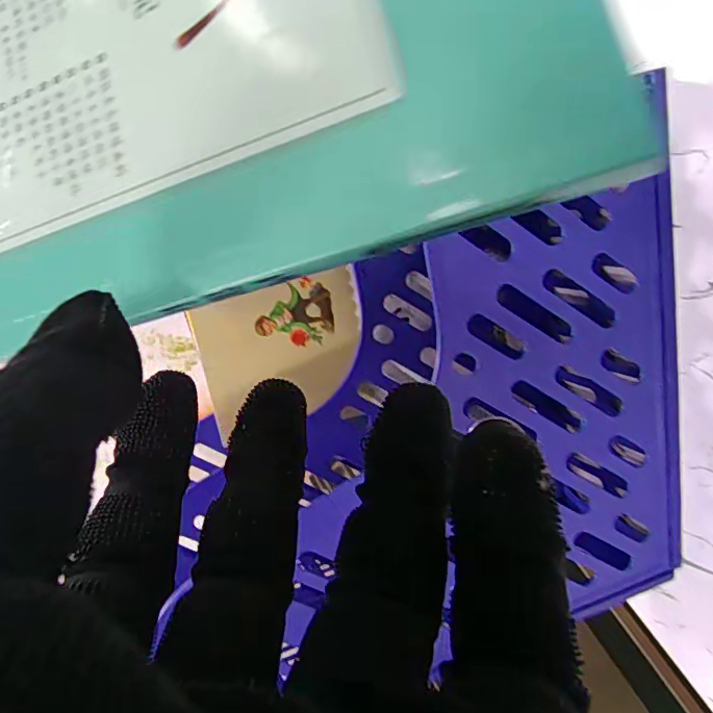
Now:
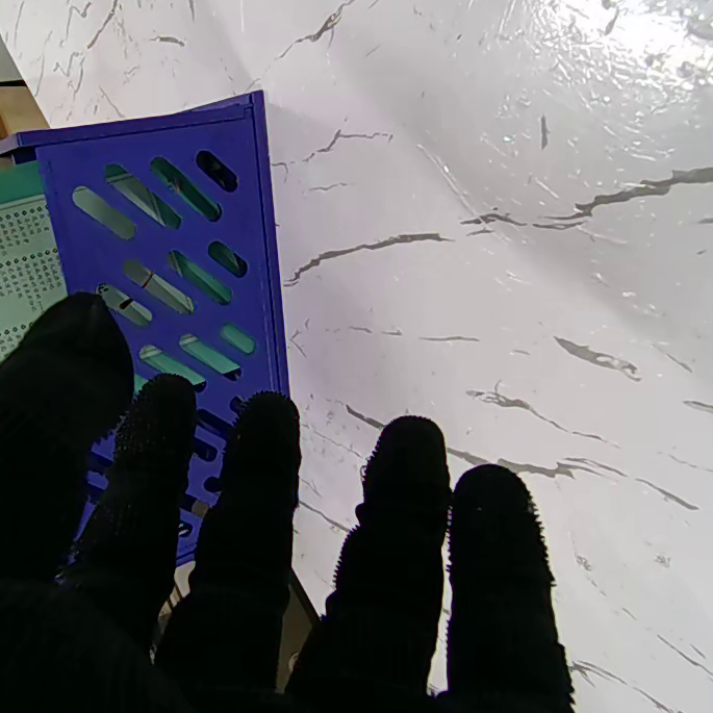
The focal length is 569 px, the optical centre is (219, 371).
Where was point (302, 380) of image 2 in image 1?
[709, 414]
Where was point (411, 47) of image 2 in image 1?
out of view
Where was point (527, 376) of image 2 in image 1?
out of view
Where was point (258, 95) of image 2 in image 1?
[658, 75]
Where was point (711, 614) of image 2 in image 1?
out of view
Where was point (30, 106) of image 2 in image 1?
hidden
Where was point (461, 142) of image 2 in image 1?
out of view
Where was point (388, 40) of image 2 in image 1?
out of view
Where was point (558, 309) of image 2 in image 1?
out of view
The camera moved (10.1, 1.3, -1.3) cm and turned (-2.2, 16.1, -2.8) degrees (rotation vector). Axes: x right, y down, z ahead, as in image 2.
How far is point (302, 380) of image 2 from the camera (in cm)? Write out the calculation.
Same point in image 1: (709, 414)
Lens distortion: small
Without the rotation = (709, 414) rotated by (2.2, -16.1, 2.8) degrees = (478, 403)
Parallax in x = 478 - 302 = 176 px
Pixels from centre = 478 - 219 = 259 px
Depth = (focal length * move right - pixels from centre * move ahead) / parallax = (569 * 10.1 - 259 * (-1.3)) / 176 = (5746.9 - (-336.7)) / 176 = 6083.6 / 176 = 34.6 cm
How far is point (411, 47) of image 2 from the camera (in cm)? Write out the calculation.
Same point in image 1: out of view, so can't triangulate
Depth by eye ~ 20.4 cm
